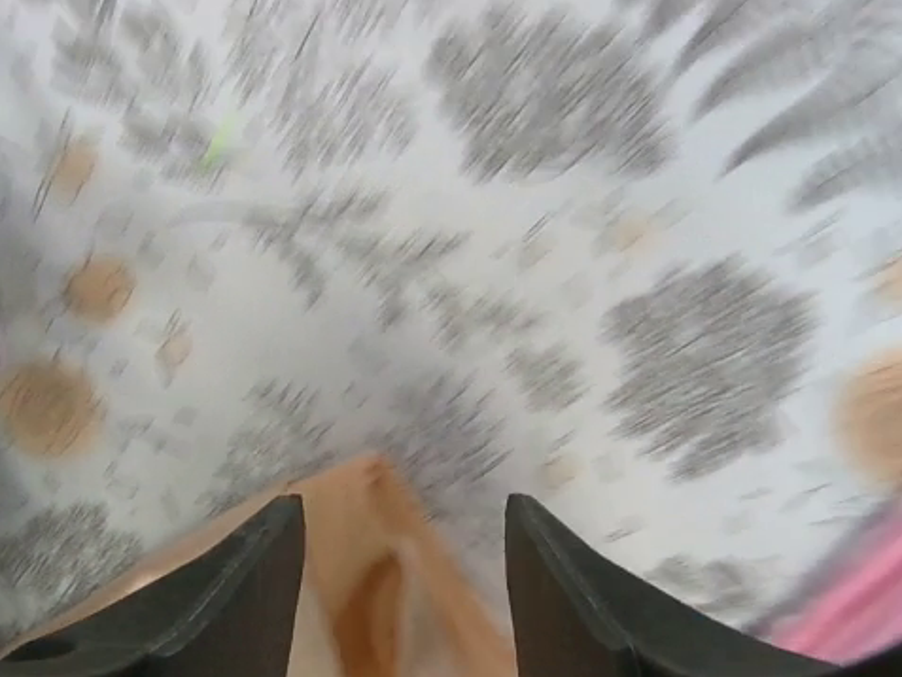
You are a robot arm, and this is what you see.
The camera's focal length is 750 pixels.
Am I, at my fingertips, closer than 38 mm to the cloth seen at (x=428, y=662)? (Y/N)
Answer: N
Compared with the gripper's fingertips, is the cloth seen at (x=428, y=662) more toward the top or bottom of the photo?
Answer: bottom
